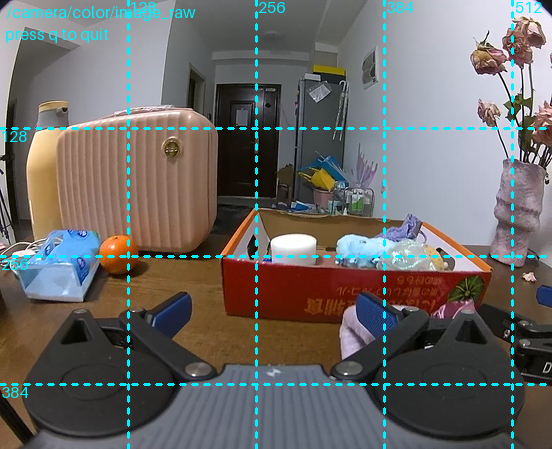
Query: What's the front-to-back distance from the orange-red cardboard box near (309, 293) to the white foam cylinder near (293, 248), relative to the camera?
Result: 2.5 inches
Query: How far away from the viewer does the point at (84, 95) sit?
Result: 81.6 inches
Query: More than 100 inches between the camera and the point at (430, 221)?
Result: nope
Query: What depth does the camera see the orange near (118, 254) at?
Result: 12.4 inches
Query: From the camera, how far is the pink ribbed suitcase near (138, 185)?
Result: 14.0 inches
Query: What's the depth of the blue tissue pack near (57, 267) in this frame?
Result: 9.0 inches
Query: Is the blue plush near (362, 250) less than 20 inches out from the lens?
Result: yep
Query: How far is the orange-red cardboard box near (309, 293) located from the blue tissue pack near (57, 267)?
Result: 11.8 inches
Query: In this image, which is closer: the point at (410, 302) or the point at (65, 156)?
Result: the point at (410, 302)
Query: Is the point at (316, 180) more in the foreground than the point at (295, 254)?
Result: nope
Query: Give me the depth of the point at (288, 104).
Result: 165.4 inches
